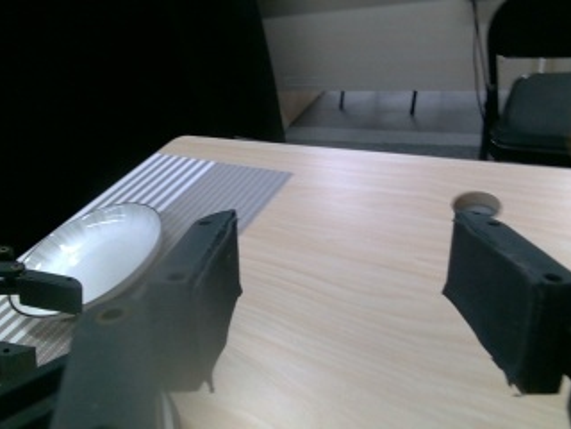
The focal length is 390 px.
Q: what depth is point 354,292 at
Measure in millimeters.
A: Approx. 363 mm.
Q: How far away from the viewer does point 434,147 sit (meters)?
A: Approx. 1.663 m.
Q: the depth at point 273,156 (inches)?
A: Approx. 23.6 in.
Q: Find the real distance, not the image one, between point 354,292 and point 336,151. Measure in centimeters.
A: Approx. 26.1 cm.
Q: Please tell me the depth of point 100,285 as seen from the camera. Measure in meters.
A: Approx. 0.463 m.
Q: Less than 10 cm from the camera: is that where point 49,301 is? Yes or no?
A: No.
